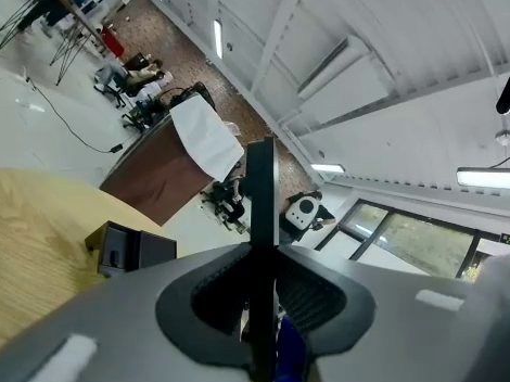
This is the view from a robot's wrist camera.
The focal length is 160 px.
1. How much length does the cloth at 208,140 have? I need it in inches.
Roughly 17 in at its longest.
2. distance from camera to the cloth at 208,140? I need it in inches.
30 in.
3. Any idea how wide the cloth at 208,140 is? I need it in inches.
That'd be about 9 in.
